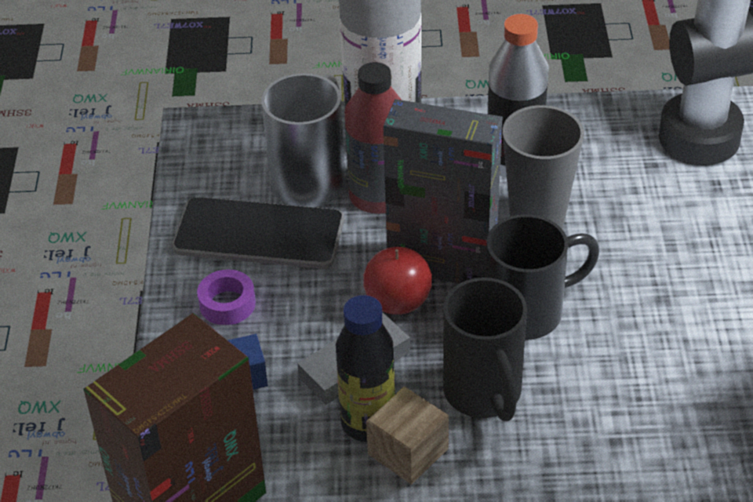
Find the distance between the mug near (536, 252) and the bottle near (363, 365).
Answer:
0.23 m.
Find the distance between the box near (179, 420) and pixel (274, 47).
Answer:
2.12 m.
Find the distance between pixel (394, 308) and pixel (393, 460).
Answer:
0.16 m.
